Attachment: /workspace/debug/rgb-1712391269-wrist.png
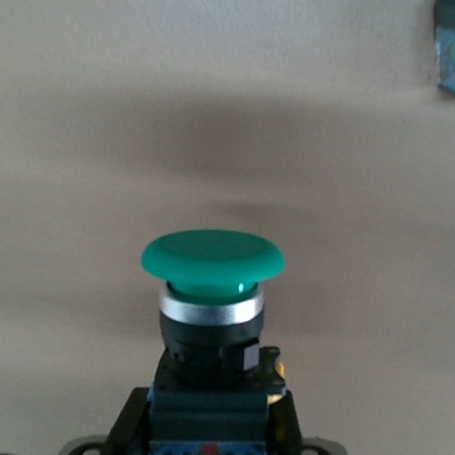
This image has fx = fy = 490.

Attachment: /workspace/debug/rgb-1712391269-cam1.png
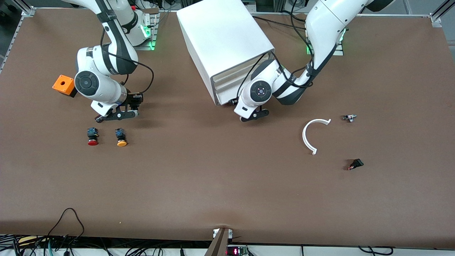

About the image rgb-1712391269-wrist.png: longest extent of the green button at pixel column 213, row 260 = 41 mm
